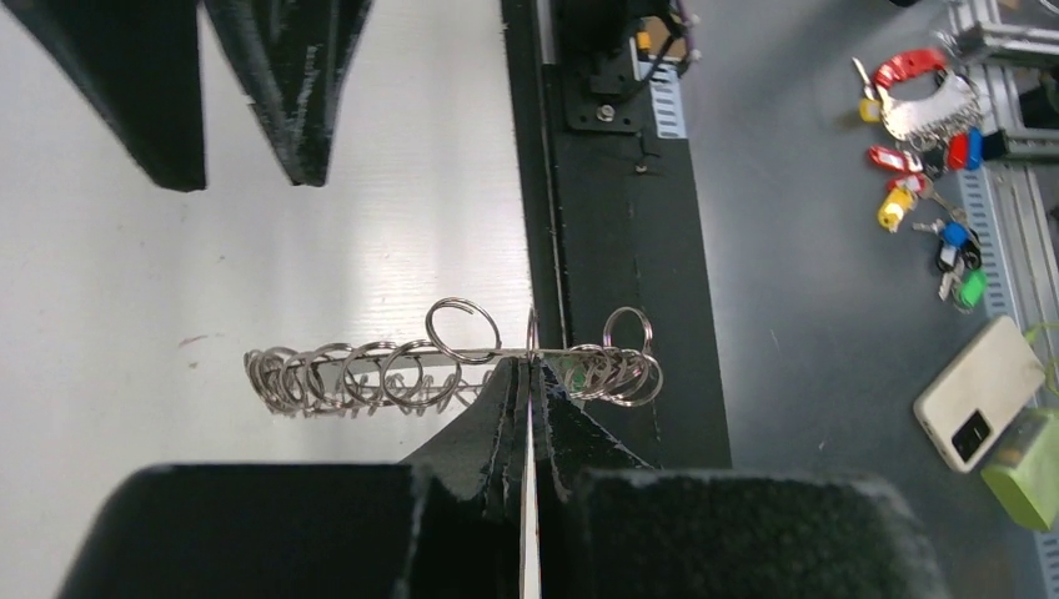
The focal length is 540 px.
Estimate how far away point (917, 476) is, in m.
0.496
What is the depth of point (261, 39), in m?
0.126
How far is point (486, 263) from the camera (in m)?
0.410
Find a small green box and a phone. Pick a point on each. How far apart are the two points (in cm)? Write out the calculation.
Small green box: at (1020, 474), depth: about 49.6 cm
Phone: at (979, 392), depth: about 51.8 cm
Difference in the image plane: about 7.5 cm
Depth difference = 51.8 - 49.6 = 2.2 cm
Straight-line distance = sqrt(difference in the image plane^2 + depth difference^2) = sqrt(7.5^2 + 2.2^2) = 7.8 cm
